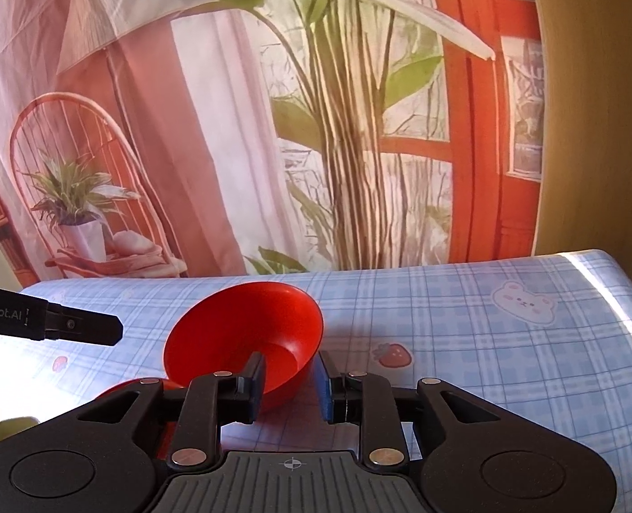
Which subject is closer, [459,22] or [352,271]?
[459,22]

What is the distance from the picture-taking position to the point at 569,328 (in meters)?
0.227

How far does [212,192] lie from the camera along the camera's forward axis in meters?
0.432

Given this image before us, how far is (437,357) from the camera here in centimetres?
23.8

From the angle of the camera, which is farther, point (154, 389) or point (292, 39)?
point (292, 39)

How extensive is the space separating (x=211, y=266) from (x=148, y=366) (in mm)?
255

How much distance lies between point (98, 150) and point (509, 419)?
1.819 feet

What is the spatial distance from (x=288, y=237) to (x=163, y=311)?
18.7 centimetres

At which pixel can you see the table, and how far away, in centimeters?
(462, 325), 26.0 centimeters

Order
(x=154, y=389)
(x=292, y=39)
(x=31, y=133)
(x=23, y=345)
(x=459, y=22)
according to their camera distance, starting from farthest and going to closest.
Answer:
(x=31, y=133) → (x=23, y=345) → (x=292, y=39) → (x=459, y=22) → (x=154, y=389)

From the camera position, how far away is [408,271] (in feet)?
1.145

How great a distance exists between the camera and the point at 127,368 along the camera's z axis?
0.271 metres

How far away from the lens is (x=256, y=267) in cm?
48.6

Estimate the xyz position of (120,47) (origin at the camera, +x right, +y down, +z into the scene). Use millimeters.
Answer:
(-243, -276, 317)

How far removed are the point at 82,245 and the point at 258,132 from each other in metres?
0.441

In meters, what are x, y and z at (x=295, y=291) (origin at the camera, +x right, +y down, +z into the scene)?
(-0.015, 0.027, 0.257)

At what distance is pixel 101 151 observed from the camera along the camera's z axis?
417 mm

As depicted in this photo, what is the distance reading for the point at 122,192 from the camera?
45.4 centimetres
